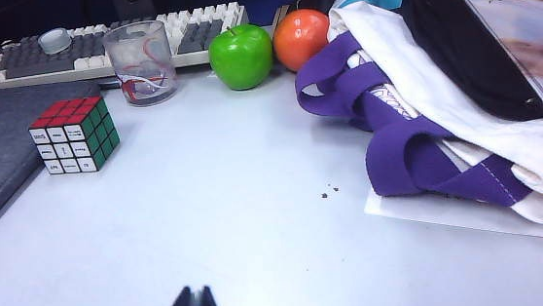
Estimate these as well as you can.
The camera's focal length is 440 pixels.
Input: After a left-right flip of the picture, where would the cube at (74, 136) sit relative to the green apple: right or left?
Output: right
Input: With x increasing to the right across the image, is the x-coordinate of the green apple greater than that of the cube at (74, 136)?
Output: yes
